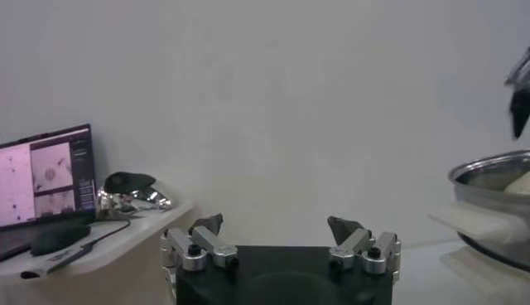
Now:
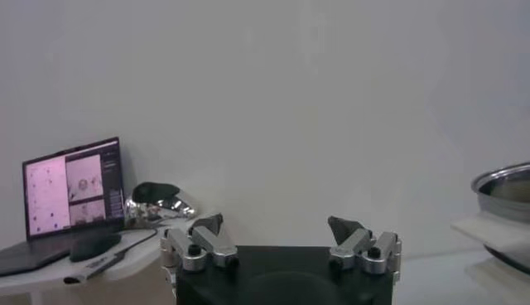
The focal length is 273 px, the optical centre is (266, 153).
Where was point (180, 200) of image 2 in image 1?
[156, 191]
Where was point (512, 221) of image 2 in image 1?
[487, 210]
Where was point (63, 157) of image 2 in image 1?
[27, 145]
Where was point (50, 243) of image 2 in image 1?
[11, 236]
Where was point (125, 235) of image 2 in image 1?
[95, 227]
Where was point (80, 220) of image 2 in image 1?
[47, 211]
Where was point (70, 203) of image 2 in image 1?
[36, 194]
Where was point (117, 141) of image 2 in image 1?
[88, 128]
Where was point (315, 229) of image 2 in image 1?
[294, 220]
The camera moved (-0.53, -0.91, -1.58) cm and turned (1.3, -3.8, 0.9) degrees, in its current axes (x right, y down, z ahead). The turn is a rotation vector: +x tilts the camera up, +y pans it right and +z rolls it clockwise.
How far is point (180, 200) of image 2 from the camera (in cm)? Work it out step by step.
In image 1: (156, 191)
Lens distortion: small
Corrected for the turn = (156, 191) rotated by (-1.3, 3.8, -0.9) degrees = (177, 198)
Disparity in x = 177 − 180 = -3 px, too small to triangulate
Depth ≈ 69.4 cm
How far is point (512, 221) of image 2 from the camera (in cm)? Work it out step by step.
In image 1: (487, 210)
Lens distortion: small
Corrected for the turn = (487, 210) rotated by (-1.3, 3.8, -0.9) degrees = (521, 216)
Disparity in x = 521 − 512 = 9 px, too small to triangulate
Depth ≈ 27.9 cm
